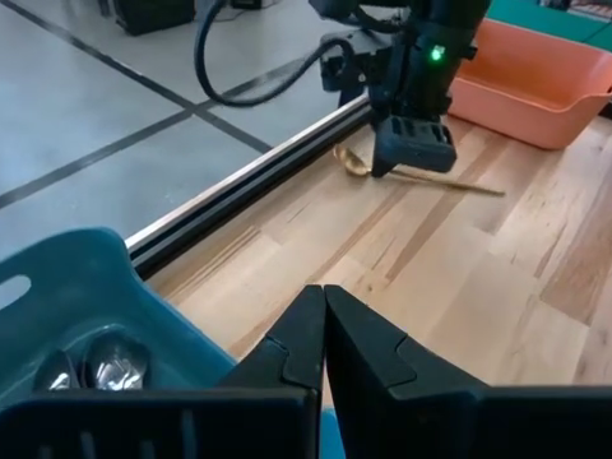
Question: Find which of the spot at pixel 204,109 and the teal plastic bin seen at 17,324 lies farther from the camera.
Answer: Probably the spot at pixel 204,109.

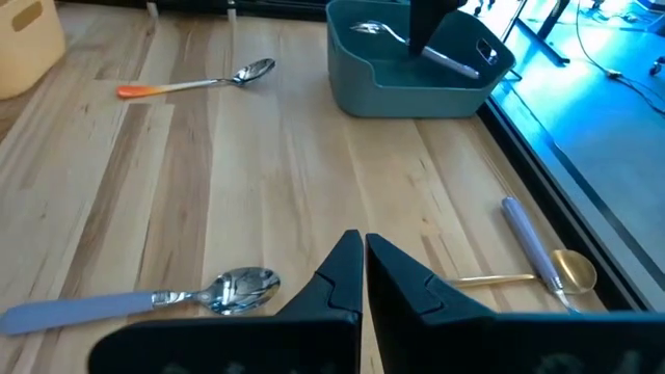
Question: Find which of the spot at pixel 561,197 and the teal tub seen at 417,77 lies farther from the camera.
Answer: Probably the teal tub seen at 417,77.

